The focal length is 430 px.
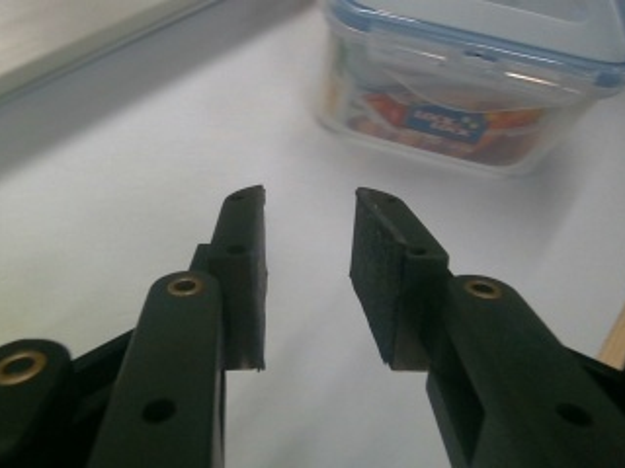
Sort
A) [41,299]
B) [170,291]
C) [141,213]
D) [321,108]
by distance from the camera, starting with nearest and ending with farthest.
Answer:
[170,291], [41,299], [141,213], [321,108]

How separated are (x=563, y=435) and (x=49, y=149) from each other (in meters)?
0.211

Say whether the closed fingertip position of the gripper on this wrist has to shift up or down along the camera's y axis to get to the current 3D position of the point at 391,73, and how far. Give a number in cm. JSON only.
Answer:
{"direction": "up", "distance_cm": 6.1}

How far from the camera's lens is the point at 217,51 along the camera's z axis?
0.238 metres

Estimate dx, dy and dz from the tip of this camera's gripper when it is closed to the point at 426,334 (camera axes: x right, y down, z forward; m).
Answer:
(0.026, 0.025, -0.021)

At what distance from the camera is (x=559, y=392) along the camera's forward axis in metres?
0.057

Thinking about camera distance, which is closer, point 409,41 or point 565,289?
point 409,41

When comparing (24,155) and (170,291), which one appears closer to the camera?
(170,291)

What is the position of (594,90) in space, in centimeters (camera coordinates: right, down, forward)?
(10.2, -5.2, 16.1)

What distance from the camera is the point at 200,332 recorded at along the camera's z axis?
6.4 centimetres

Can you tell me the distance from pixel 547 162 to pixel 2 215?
0.849 ft

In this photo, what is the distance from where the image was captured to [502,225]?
0.202 metres

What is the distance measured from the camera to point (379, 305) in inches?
3.76

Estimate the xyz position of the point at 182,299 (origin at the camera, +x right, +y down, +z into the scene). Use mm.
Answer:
(-22, 11, 71)

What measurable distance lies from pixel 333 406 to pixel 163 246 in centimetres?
9.0

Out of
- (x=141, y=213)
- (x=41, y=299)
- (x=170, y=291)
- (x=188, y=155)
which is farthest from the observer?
(x=188, y=155)

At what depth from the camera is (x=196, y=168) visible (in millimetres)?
193

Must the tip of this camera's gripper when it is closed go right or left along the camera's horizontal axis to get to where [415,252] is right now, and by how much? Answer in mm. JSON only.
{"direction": "right", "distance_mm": 23}

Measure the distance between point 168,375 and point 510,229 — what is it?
18.4 cm

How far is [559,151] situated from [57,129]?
0.256 m

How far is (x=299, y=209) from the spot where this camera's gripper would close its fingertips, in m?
0.082

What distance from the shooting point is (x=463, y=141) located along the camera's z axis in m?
0.197

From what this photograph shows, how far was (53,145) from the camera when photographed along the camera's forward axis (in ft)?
0.613

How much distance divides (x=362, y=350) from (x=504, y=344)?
9.8 centimetres

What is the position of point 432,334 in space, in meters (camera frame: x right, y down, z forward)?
(0.023, 0.020, 0.085)

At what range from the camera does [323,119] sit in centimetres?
21.7

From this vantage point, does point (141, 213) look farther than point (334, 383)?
Yes
